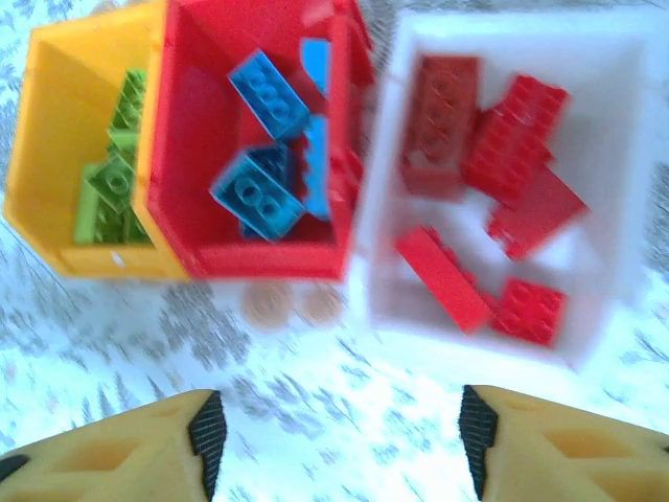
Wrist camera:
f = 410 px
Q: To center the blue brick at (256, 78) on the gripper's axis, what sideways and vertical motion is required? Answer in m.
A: left by 0.06 / up by 0.06
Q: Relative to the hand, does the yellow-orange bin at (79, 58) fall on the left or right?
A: left
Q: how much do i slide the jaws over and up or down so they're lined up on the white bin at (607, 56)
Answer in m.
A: right by 0.13 / up by 0.07
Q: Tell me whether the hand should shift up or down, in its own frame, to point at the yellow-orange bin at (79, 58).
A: up
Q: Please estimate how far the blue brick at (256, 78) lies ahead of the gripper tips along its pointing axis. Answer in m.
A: 0.25
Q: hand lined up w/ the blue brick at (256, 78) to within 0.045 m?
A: No
